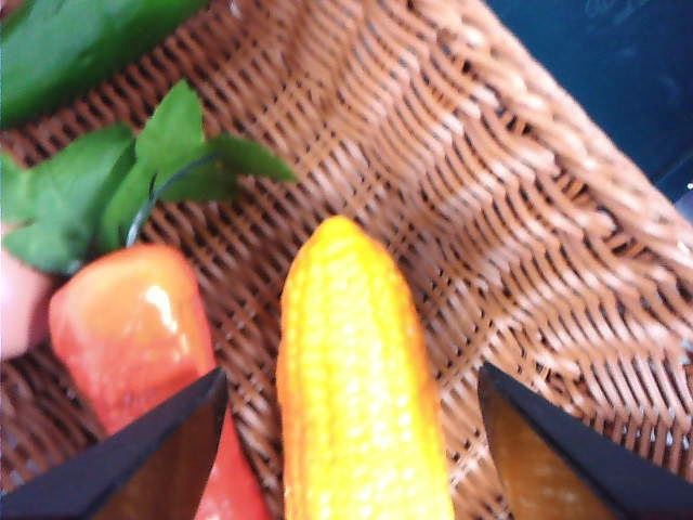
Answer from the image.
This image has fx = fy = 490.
* **measured depth of the point at x=444, y=343:** 174 millimeters
* **the corn near x=362, y=390 depth from viewpoint:** 127 millimeters
* **the corn near x=362, y=390 to the brown wicker basket near x=519, y=217 dist:** 69 millimeters
